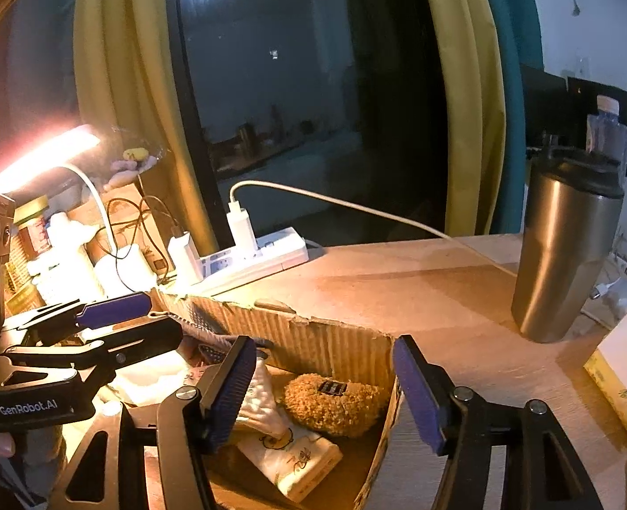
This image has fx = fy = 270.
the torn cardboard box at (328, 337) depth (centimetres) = 18.0
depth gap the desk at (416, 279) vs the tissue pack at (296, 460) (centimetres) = 17.4
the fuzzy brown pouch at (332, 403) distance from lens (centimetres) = 14.4
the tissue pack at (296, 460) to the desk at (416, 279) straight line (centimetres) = 23.7
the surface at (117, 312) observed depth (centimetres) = 15.5
